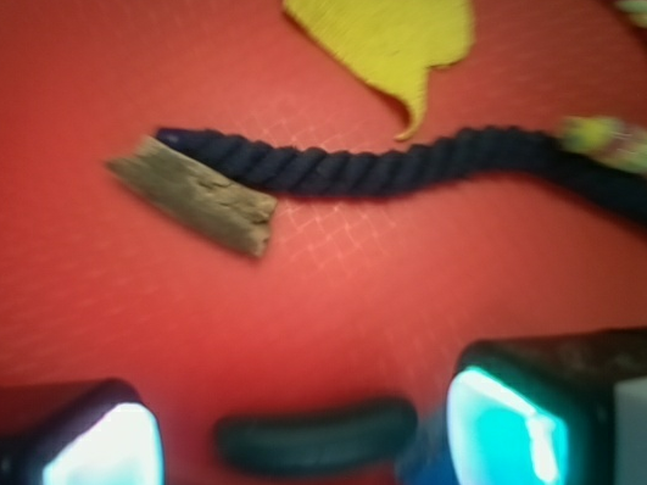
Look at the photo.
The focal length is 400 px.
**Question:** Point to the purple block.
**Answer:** Not found.

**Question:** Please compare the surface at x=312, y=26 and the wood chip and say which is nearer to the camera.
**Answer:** The wood chip.

